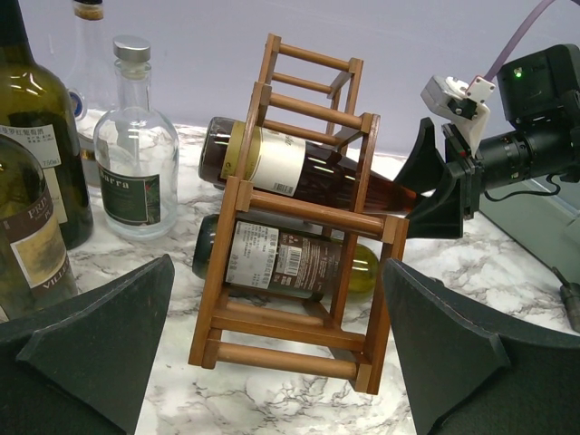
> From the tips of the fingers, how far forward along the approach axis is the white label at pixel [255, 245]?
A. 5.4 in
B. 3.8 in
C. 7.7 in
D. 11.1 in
A
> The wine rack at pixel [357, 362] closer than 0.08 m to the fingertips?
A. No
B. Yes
A
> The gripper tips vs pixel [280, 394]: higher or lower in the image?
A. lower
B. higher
B
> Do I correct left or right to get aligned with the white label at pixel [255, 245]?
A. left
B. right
A
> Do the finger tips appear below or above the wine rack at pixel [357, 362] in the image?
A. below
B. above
B
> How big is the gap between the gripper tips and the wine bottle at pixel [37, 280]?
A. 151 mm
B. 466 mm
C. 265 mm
C
